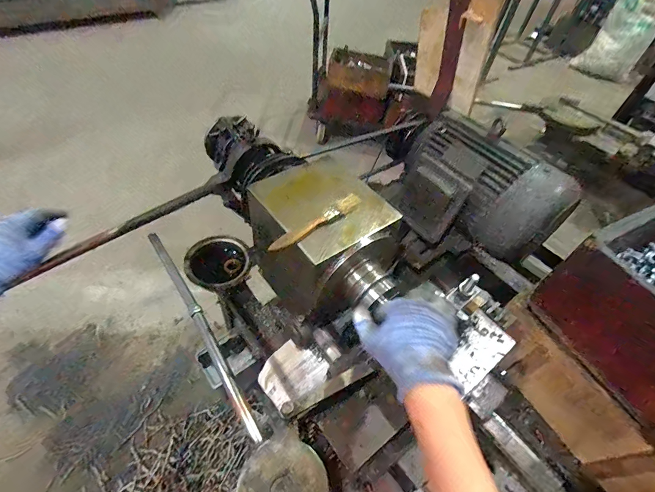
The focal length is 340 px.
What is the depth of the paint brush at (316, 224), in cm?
45.2
